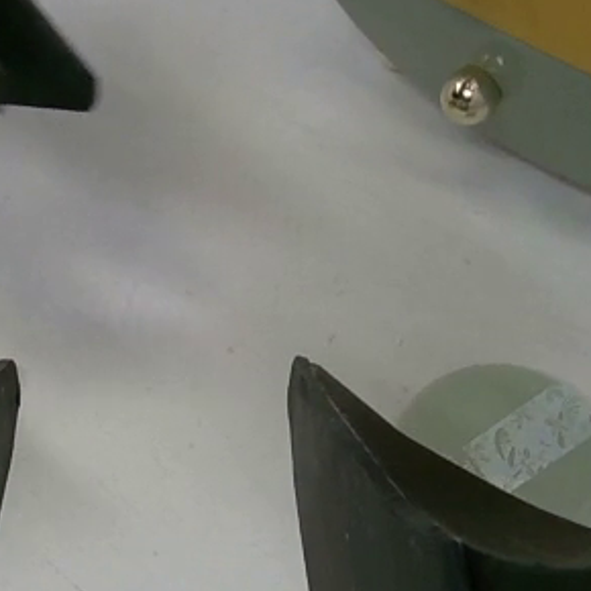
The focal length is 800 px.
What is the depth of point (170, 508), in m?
0.357
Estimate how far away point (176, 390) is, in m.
0.381
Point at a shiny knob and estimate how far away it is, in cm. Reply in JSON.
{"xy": [467, 98], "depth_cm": 30.8}
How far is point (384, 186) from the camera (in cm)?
38.5
